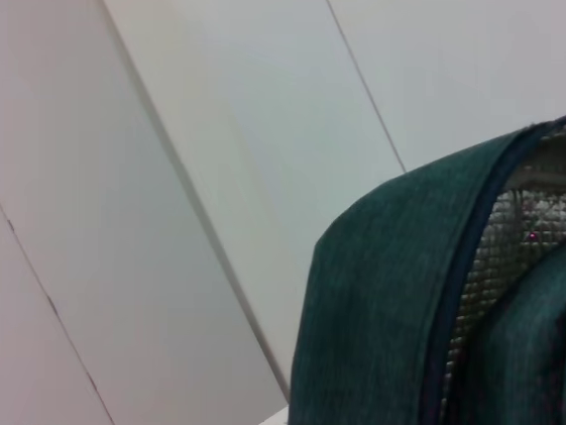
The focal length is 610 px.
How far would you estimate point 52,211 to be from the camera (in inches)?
56.53

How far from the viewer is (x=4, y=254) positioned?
1.40m

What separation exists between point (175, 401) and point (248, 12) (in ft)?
3.15

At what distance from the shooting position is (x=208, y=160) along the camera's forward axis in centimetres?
128.0

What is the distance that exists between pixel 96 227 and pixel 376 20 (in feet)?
3.37

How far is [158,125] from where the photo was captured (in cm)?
151.1

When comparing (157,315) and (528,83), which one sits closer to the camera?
(528,83)

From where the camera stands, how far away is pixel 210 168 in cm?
128.9

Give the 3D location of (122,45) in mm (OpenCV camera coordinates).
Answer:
(-388, -404, 1506)

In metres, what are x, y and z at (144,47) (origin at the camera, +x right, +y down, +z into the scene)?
(-0.299, -0.357, 1.344)

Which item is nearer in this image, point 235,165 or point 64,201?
point 235,165

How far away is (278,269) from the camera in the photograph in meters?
1.18

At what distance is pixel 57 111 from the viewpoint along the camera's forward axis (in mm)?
1463

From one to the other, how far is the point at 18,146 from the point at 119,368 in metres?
0.56

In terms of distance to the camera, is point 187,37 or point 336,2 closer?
point 336,2

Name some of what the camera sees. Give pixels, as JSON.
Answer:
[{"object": "bag", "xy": [378, 314]}]

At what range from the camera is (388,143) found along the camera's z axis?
660 mm

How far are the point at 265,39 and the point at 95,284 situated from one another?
0.85m
